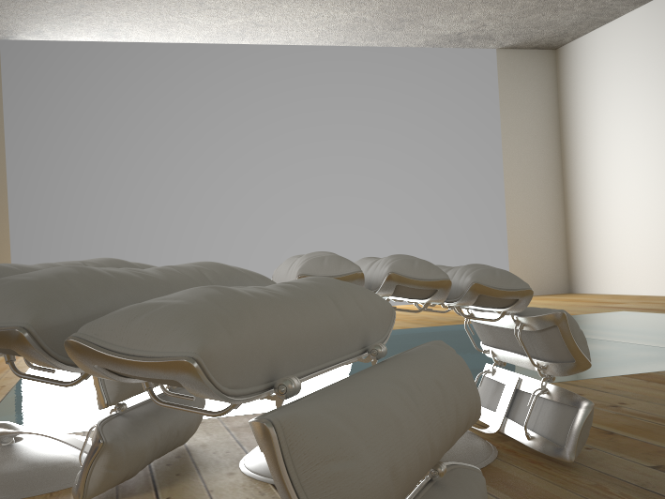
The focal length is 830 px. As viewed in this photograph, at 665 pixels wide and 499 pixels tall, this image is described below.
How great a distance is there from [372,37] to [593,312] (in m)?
3.38

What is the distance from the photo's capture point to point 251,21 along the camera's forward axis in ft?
22.4

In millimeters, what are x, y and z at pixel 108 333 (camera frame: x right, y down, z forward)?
(-180, 68, 671)

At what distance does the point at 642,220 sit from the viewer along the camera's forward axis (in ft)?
23.4

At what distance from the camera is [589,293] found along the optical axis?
26.1 feet

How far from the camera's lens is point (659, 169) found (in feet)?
22.6

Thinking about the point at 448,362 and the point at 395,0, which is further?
the point at 395,0

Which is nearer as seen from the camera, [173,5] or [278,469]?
[278,469]

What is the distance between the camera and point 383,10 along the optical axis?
6751 millimetres

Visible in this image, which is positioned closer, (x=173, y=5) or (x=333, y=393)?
(x=333, y=393)

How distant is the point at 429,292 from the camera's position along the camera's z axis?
1.55 meters

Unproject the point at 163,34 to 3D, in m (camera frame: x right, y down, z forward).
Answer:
(-1.43, -1.82, 7.08)

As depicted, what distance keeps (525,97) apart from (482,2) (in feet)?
5.89

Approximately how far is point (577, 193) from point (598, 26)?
1575 millimetres

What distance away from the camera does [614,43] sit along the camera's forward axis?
7.39 meters

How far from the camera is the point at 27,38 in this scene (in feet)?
23.0

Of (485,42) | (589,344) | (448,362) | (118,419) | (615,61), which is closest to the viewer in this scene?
(448,362)

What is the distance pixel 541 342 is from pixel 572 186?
6.86m

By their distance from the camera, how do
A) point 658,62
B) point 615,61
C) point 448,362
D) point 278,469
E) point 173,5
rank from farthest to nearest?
point 615,61 > point 658,62 > point 173,5 > point 448,362 > point 278,469

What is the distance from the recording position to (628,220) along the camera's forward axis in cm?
731

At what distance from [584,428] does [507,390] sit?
0.28 metres

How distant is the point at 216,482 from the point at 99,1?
5.29 m

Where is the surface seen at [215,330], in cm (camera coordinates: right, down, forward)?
(-10, 7, 68)
